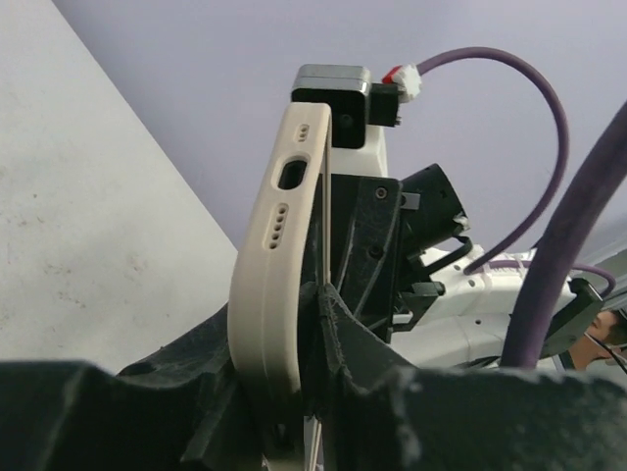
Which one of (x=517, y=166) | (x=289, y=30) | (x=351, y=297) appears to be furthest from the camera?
(x=517, y=166)

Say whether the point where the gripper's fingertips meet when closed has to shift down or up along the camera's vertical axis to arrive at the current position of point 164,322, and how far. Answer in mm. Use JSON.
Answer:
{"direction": "down", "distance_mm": 83}

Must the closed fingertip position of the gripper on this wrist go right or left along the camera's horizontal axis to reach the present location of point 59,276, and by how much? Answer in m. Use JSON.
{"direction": "left", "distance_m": 0.234}

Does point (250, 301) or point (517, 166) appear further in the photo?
point (517, 166)

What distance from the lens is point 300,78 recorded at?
231 millimetres

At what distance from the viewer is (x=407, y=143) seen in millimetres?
741

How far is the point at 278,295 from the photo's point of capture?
79 millimetres

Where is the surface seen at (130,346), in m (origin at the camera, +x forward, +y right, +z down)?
(0.427, -0.187, 0.114)

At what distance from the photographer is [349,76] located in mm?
229

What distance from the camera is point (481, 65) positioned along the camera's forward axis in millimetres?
696

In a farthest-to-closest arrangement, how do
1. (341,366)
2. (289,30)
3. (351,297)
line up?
(289,30)
(351,297)
(341,366)

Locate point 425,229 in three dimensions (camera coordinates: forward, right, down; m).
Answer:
(0.301, 0.079, -0.004)

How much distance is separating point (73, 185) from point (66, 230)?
0.069 m

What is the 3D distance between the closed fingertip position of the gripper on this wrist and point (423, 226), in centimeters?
17.6

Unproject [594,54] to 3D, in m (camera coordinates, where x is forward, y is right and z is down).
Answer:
(0.684, 0.450, -0.289)

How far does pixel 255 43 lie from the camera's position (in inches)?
27.57

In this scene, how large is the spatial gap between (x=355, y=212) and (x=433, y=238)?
10.6 centimetres

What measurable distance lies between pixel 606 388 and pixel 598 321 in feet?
2.760

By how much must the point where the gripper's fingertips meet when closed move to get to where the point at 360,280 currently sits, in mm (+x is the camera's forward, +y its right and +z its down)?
(55, 30, 3)

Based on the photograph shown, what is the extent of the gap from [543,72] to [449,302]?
516 millimetres

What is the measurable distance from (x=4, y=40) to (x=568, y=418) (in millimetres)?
664

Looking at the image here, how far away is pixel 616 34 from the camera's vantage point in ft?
2.208

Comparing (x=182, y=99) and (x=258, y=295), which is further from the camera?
(x=182, y=99)

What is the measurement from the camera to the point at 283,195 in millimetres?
94

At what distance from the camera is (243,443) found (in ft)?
0.284

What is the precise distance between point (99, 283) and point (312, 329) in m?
0.394

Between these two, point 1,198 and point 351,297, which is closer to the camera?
point 351,297
